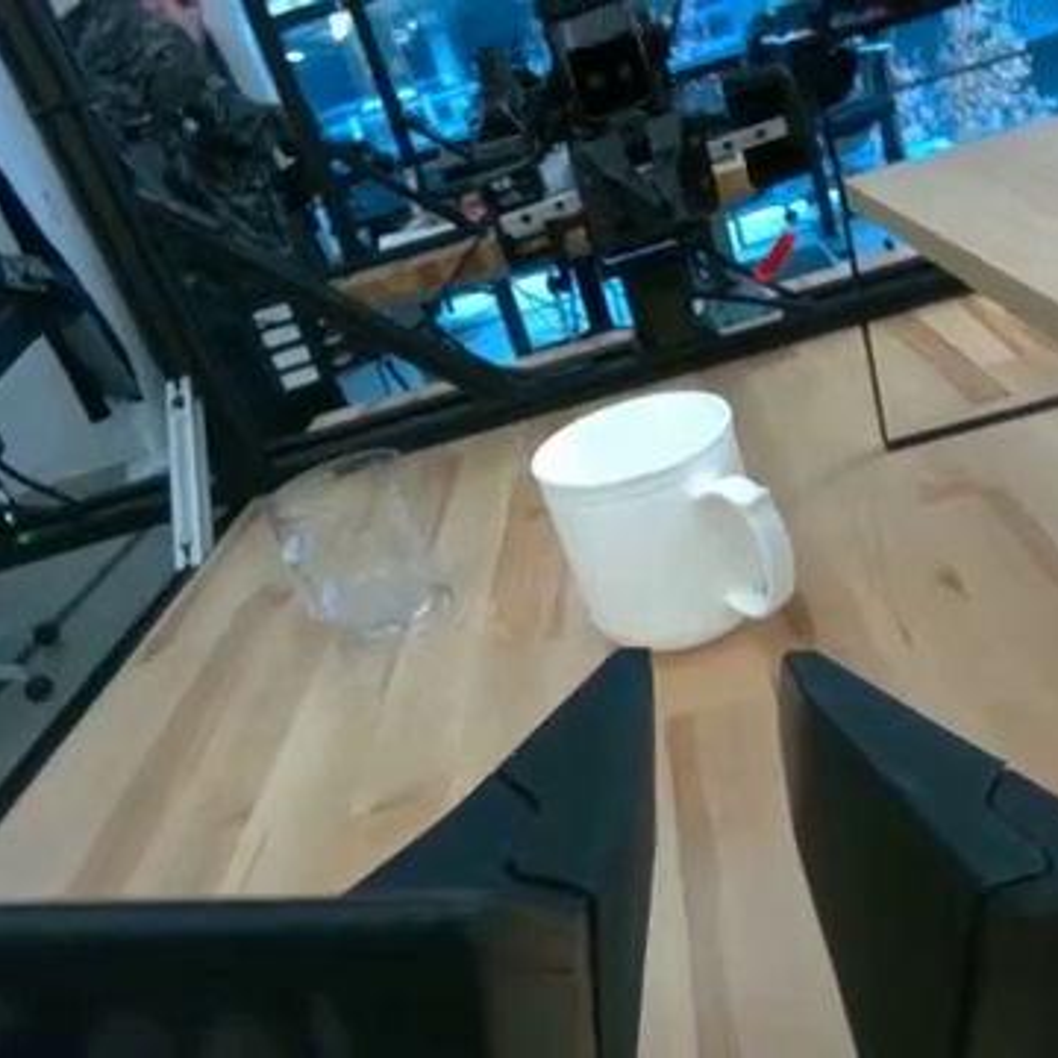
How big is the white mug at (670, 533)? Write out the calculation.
True size ≈ 11.1 cm
Edge pixels: (617, 405), (713, 635)
Apparent size = √((713 − 617)² + (635 − 405)²) = 249 px
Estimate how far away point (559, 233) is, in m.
0.56
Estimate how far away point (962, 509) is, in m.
0.46
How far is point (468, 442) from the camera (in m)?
0.75
